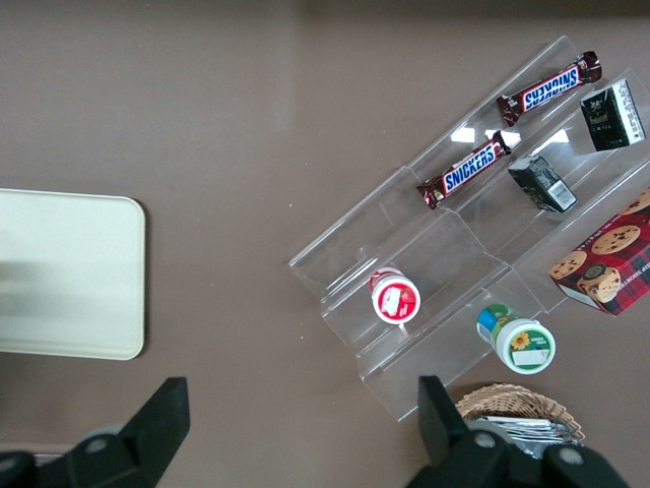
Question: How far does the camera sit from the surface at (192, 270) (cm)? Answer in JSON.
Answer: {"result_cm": 62.2}

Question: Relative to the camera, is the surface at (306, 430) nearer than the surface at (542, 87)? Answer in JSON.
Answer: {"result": false}

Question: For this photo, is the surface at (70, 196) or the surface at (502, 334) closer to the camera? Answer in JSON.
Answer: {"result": "surface at (502, 334)"}

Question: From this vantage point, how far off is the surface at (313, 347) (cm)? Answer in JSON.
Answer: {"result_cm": 62.8}

